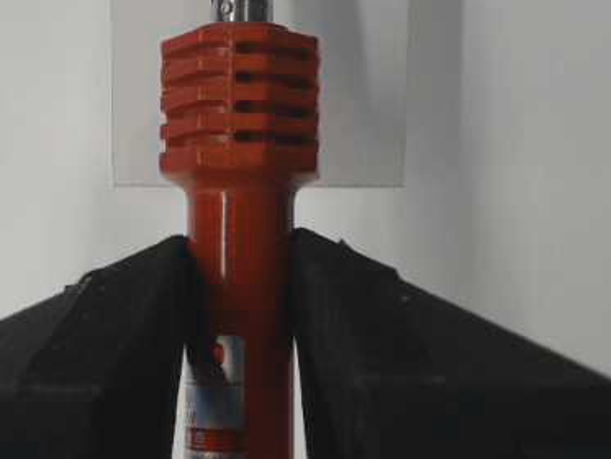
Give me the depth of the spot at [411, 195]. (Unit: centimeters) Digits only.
22.0
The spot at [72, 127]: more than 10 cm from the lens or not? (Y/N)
Y
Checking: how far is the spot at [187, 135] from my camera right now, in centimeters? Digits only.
15.6
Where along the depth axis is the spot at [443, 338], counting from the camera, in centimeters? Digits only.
10.0
